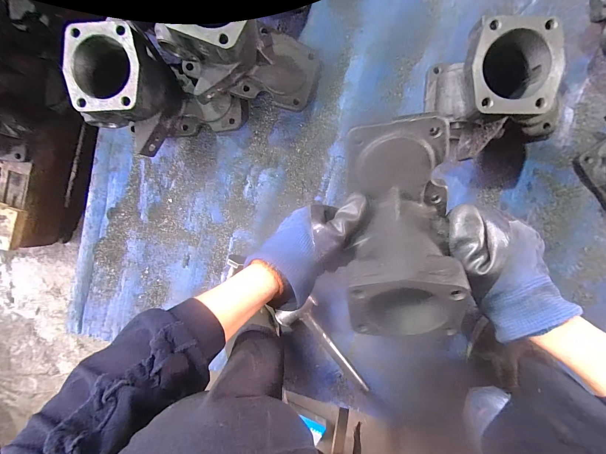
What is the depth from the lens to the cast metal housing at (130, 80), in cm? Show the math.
Opposite edges: (62, 74), (174, 74)
Real size across the line of sight ≈ 15.7 cm
Size in the image = 174 - 62 = 112 px
Focal length ≈ 280 px
Distance from the camera = focal length × real size / size in the image = 280 × 15.7 / 112 = 39.2 cm
